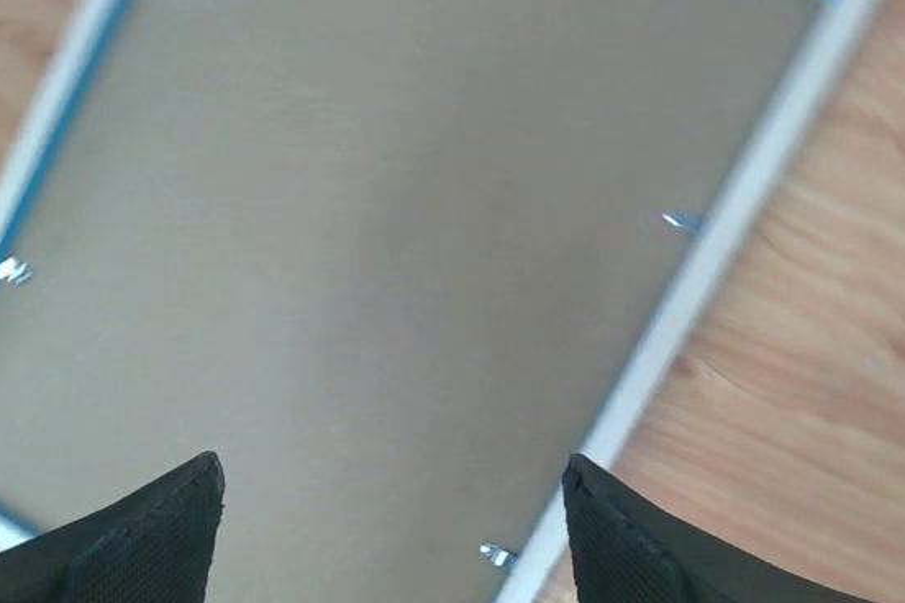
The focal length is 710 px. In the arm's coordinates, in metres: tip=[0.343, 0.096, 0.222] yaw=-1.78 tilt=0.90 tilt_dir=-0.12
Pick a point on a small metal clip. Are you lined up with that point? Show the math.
Small metal clip: pixel (13, 272)
Where the gripper would land if lowered straight down: (454, 427)
Gap right in the picture ≈ -0.237 m
Gap up in the picture ≈ 0.082 m
Picture right, in the arm's axes = (cos(yaw), sin(yaw)) = (cos(-1.78), sin(-1.78)) = (-0.208, -0.978)
Picture up, in the arm's axes = (-sin(yaw), cos(yaw)) = (0.978, -0.208)
Move = gap right × picture right + gap up × picture up = -0.237 × (-0.208, -0.978) + 0.082 × (0.978, -0.208) = (0.129, 0.215) m
Goal = tip + move = (0.343, 0.096) + (0.129, 0.215) = (0.472, 0.311) m
Distance to move = √(0.129² + 0.215²) = 0.251 m
Lined up (within 0.02 m)? 0.251 ≥ 0.02, so no
